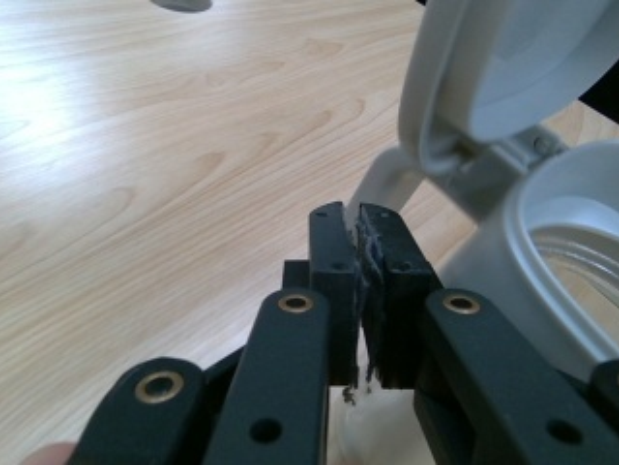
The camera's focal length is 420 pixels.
Is it more than 12 cm from the camera to the point at (x=442, y=225)?
Yes.
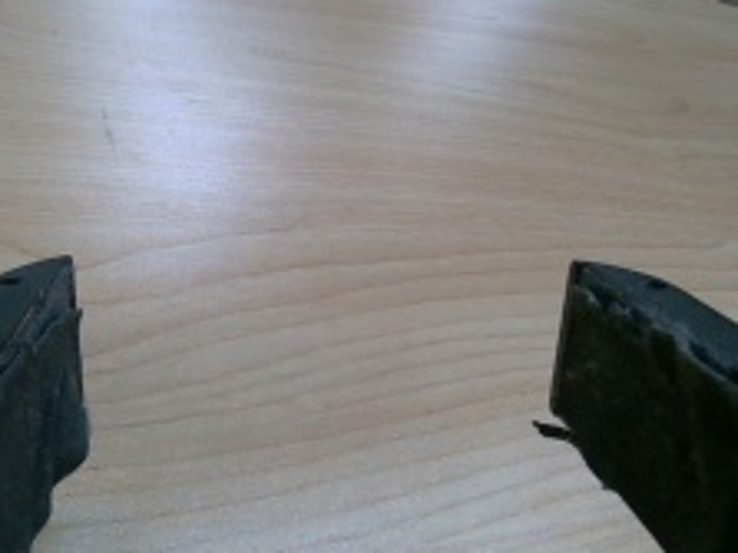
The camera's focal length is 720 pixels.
Is it more than 20 cm from the camera to the point at (x=584, y=379)?
No.
